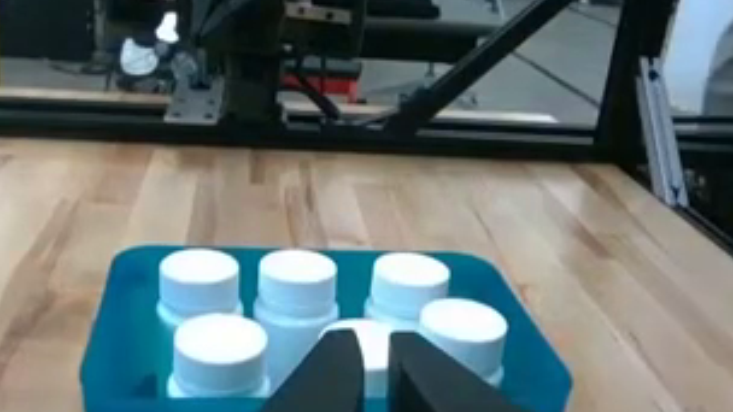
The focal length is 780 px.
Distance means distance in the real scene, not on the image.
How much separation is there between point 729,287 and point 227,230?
15.01 inches

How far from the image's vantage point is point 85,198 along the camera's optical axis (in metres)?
0.62

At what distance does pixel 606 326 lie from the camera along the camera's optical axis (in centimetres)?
53.4

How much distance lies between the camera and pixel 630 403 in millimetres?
457

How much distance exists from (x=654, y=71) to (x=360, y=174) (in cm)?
34.7

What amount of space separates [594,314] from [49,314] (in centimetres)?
36.0

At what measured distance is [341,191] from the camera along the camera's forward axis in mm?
691

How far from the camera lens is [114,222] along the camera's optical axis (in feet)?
1.94

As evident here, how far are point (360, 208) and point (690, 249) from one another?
27.3 cm

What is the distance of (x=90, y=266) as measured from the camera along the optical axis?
1.725 ft

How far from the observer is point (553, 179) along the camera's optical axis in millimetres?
771

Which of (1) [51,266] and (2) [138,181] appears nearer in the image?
(1) [51,266]

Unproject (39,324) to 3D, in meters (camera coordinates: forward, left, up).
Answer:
(0.458, 0.199, -0.072)

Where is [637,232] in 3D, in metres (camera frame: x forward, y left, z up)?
(0.679, -0.227, -0.023)

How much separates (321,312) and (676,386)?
0.25 m

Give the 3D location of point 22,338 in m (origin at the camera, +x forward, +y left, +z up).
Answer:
(0.440, 0.202, -0.078)

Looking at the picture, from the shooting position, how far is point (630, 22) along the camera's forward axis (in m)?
0.83

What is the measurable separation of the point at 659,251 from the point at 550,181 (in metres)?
0.14

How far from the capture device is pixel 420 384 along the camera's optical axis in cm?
8.7
